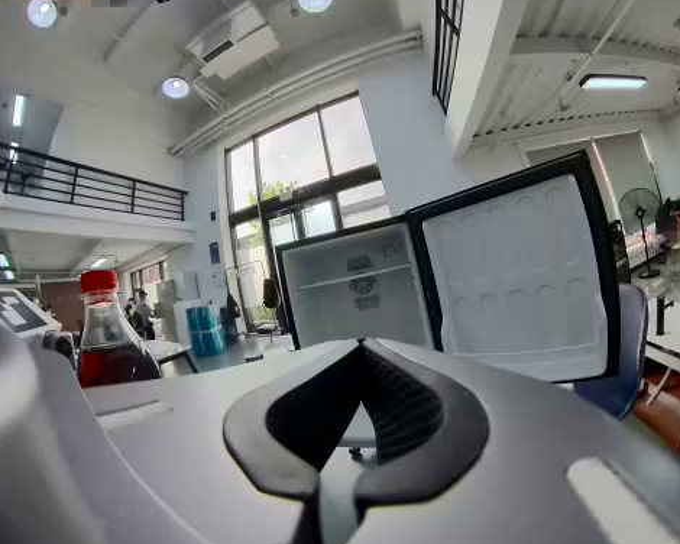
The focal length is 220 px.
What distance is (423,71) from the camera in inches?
105.84

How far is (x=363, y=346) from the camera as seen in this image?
0.342 ft

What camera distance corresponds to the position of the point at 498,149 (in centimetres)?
254.7

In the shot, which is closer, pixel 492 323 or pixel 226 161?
pixel 492 323

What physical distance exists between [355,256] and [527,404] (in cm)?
76.3

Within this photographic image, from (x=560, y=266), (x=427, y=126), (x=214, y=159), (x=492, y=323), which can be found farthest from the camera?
(x=214, y=159)

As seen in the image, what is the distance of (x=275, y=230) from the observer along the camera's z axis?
4456 mm

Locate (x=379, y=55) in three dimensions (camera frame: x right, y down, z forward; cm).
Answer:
(65.3, -390.7, 275.6)

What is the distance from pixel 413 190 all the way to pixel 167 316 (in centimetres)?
587.8

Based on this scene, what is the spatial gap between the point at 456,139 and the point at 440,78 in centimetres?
110.6

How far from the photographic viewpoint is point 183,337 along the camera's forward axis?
390.4 centimetres

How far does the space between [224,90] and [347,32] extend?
119.57 inches

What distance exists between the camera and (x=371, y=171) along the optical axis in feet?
11.732

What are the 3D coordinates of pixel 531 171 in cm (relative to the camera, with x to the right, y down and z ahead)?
(36.9, -18.1, 29.8)

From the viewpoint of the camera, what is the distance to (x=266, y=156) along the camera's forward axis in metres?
4.379

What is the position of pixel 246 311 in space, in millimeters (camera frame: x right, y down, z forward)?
(-2095, 927, 4828)

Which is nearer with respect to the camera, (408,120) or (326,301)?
(326,301)

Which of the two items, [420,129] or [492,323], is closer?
[492,323]

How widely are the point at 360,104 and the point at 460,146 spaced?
7.420 feet

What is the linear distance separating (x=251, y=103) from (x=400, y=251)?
4.951 m

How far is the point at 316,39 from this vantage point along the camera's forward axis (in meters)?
2.815

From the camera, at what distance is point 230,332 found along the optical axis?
4.142m

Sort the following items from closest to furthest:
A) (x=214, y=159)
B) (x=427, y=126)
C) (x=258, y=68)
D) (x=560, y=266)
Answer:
(x=560, y=266) < (x=427, y=126) < (x=258, y=68) < (x=214, y=159)
